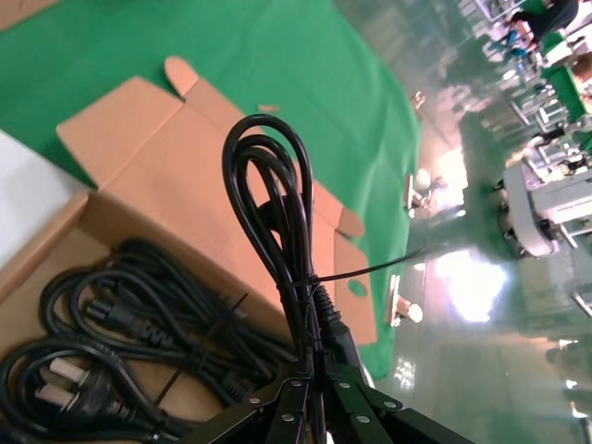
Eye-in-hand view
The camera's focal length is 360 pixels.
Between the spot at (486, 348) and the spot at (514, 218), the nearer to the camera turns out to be the spot at (486, 348).
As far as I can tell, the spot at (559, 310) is 3.28 m from the camera.
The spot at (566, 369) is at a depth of 2.99 m.
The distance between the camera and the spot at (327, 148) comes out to 0.52 m.
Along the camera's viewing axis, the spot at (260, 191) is 0.37 m out.
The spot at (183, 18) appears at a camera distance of 0.42 m.
